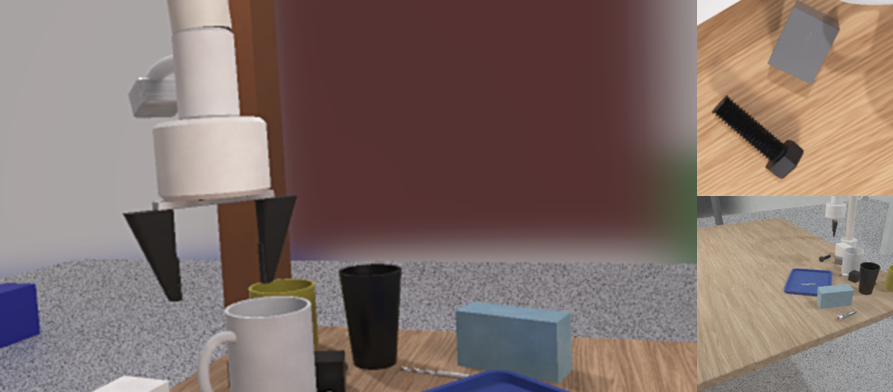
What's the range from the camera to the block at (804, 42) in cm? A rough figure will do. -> around 26 centimeters
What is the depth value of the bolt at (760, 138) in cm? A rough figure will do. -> around 29 centimeters
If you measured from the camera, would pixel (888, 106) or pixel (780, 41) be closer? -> pixel (780, 41)
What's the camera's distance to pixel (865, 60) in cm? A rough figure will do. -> around 29 centimeters
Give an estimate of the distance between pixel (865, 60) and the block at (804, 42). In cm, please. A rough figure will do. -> around 5 centimeters
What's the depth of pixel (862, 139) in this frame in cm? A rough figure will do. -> around 31 centimeters
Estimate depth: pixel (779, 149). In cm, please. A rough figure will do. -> around 29 centimeters
